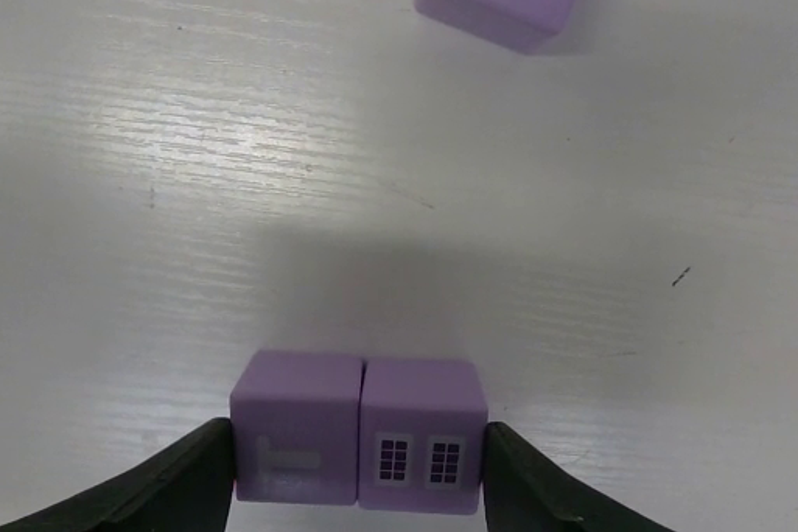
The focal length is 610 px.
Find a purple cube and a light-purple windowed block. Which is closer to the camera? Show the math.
Purple cube: at (423, 408), depth ≈ 13.7 cm
Light-purple windowed block: at (511, 17), depth ≈ 11.5 cm
Comparison: 11.5 < 13.7
Answer: light-purple windowed block
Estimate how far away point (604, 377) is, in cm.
16.8
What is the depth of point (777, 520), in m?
0.182
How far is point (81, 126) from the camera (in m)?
0.148
